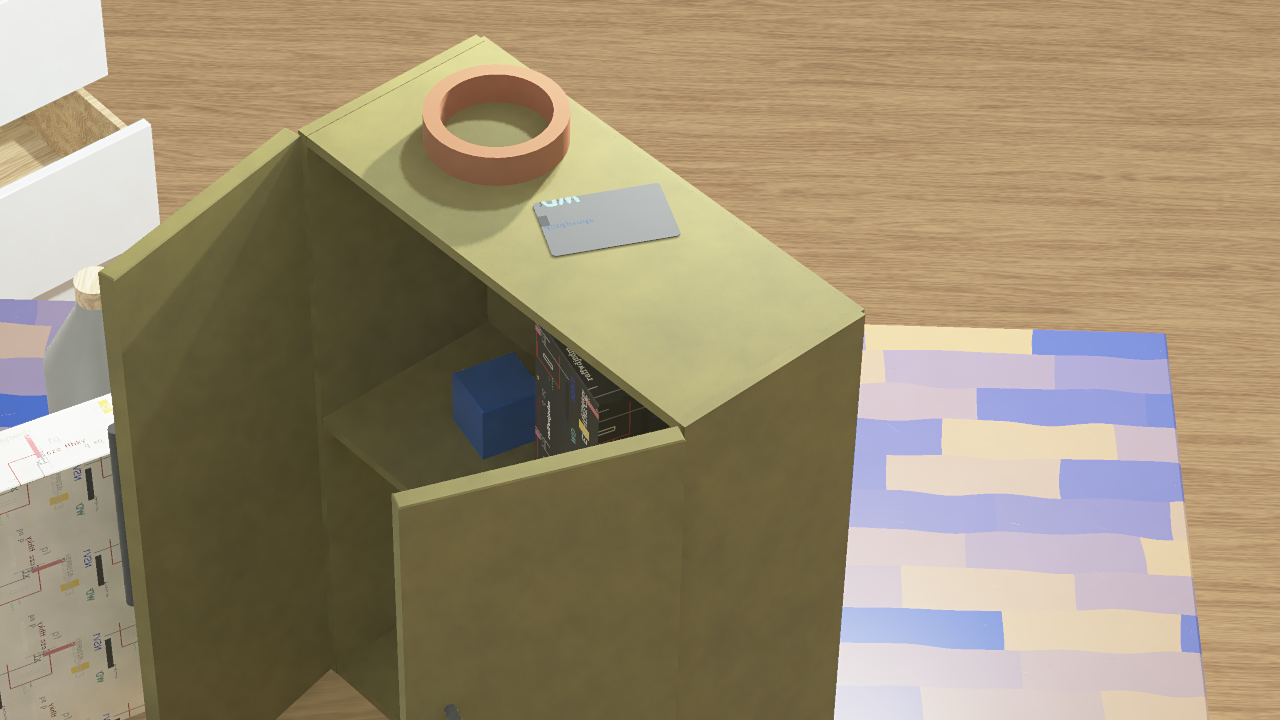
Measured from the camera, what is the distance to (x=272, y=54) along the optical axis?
4.751m

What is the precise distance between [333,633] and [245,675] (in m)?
0.099

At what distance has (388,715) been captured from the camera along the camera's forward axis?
283.6 centimetres

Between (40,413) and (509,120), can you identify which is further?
(40,413)

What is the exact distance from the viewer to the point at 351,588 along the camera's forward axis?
9.271 ft

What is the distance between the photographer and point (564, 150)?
2.497 meters

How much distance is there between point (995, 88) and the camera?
4.726 m

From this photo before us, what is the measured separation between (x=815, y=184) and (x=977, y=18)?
0.397 metres

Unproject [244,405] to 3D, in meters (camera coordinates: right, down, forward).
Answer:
(-0.272, 0.031, 2.601)

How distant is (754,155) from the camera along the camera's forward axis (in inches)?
182.00

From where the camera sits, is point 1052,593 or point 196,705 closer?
point 196,705

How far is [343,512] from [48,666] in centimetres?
24.2

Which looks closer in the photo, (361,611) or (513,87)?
(513,87)

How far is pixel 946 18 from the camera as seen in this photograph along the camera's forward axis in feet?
15.842

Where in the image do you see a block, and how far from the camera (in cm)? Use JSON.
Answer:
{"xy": [495, 405], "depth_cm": 263.3}

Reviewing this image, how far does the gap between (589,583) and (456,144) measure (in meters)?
0.313

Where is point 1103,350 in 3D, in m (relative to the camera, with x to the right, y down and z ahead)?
(0.387, -0.008, 3.154)

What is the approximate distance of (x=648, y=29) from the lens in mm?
4801
